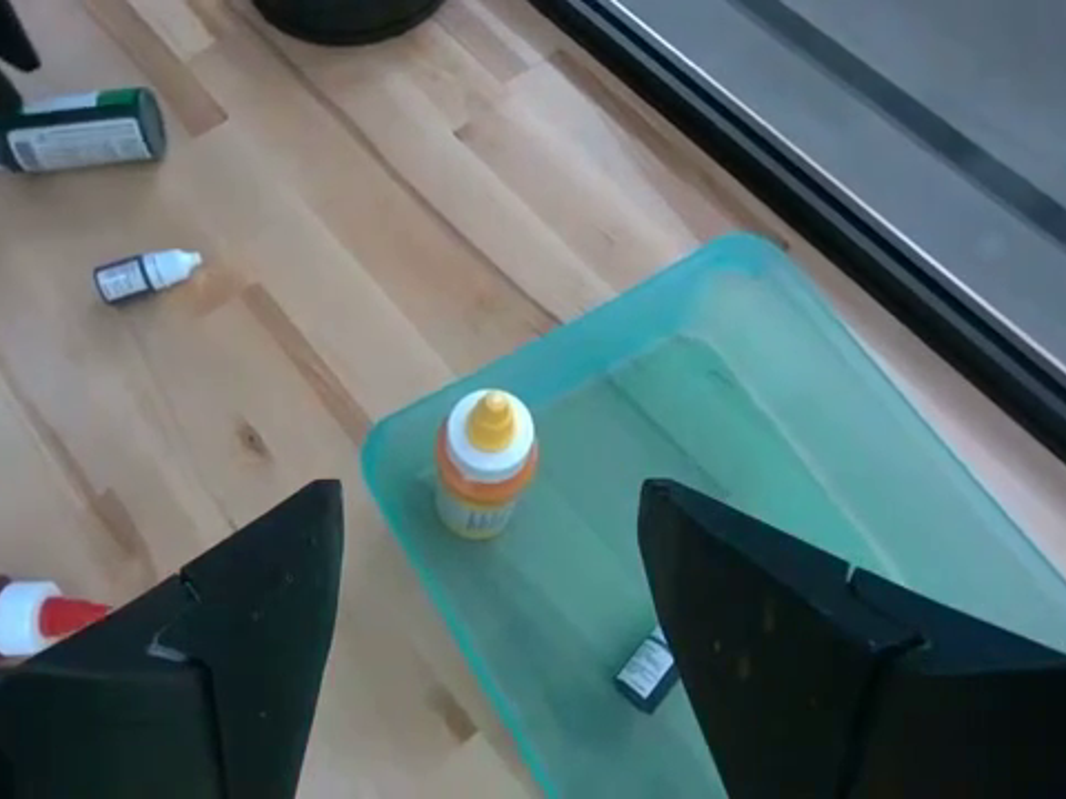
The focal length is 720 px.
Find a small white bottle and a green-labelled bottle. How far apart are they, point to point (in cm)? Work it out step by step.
Small white bottle: at (143, 274), depth ≈ 34.3 cm
Green-labelled bottle: at (94, 129), depth ≈ 35.7 cm
Offset in the image plane ≈ 8.1 cm
Depth offset = 35.7 − 34.3 = 1.4 cm
Distance = √(offset in the image plane² + depth offset²) = √(8.1² + 1.4²) = 8.2 cm
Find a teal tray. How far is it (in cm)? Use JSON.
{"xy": [711, 387], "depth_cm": 33.7}
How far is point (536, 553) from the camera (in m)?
0.309
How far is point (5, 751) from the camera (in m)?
0.036
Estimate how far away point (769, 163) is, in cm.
37.0
